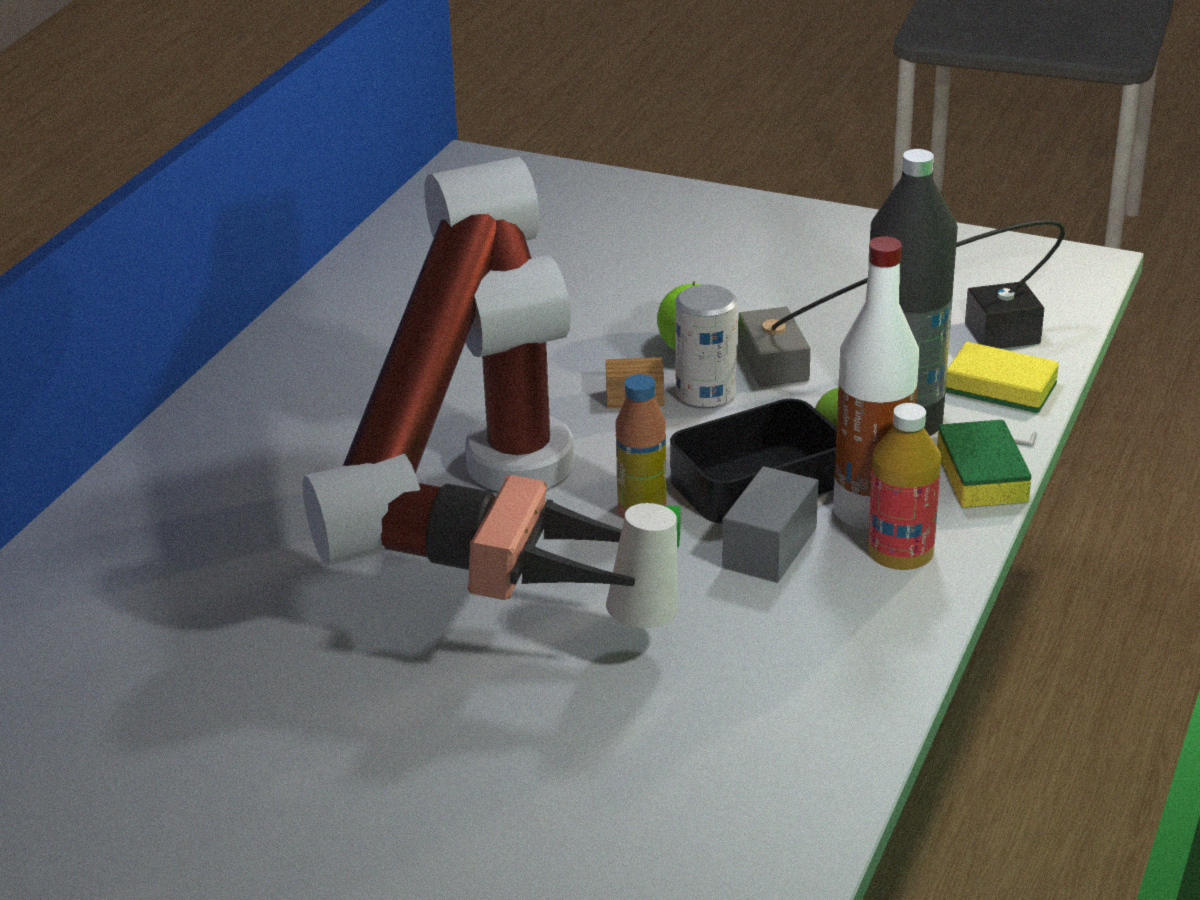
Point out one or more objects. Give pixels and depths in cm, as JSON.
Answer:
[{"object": "sponge", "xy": [1002, 377], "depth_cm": 232.2}, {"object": "bottle", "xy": [904, 493], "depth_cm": 203.5}]

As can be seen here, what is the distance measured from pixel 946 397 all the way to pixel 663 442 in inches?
15.31

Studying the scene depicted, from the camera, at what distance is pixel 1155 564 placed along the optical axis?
125.25 inches

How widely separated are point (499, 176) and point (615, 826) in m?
0.690

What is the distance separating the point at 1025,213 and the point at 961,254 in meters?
1.577

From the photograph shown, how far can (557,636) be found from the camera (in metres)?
2.010

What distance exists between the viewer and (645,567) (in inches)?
75.41

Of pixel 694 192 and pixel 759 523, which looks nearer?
pixel 759 523

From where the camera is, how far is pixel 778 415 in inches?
89.02

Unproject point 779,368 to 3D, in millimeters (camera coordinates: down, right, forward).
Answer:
(-90, 198, 2363)

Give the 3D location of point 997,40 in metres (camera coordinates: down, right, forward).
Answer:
(-0.701, 0.681, 3.676)

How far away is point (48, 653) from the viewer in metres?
2.008

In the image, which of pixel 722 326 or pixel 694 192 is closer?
pixel 722 326

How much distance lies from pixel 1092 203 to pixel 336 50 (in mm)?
2030

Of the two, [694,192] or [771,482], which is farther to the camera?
[694,192]

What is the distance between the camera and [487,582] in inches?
75.54

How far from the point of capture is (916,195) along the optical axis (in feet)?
7.029

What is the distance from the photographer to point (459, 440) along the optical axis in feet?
7.536
